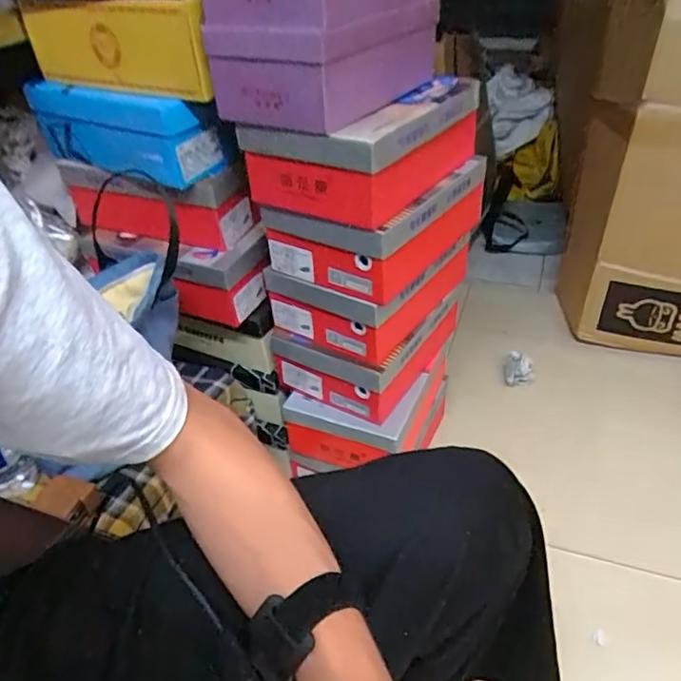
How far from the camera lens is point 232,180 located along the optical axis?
0.807 meters

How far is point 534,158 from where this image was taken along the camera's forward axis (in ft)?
5.627

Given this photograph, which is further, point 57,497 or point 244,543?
point 57,497

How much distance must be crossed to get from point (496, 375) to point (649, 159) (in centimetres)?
51.9

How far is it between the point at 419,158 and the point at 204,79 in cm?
29.3

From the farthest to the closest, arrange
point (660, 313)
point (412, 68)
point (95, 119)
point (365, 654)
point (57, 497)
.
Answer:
point (660, 313) → point (95, 119) → point (412, 68) → point (57, 497) → point (365, 654)

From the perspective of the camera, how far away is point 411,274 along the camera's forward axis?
801 mm

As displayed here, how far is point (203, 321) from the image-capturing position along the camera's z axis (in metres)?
0.989

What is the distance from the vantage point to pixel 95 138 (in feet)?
2.794

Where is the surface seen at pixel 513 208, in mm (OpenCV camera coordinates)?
(489, -373, 1594)

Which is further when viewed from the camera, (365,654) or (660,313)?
(660,313)

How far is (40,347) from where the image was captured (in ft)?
0.889

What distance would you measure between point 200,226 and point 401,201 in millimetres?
337

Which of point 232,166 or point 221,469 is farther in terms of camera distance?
point 232,166

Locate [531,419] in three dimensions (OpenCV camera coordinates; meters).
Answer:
(0.422, 0.176, 1.247)

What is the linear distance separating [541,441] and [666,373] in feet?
0.991

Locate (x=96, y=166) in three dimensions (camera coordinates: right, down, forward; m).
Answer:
(-0.380, -0.271, 0.877)

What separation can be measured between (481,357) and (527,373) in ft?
0.339

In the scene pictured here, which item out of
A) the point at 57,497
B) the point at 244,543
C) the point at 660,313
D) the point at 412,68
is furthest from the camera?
the point at 660,313

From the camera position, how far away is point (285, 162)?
71.8cm

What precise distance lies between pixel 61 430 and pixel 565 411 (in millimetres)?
1135

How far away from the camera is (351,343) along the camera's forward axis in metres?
0.836

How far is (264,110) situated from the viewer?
0.696 meters
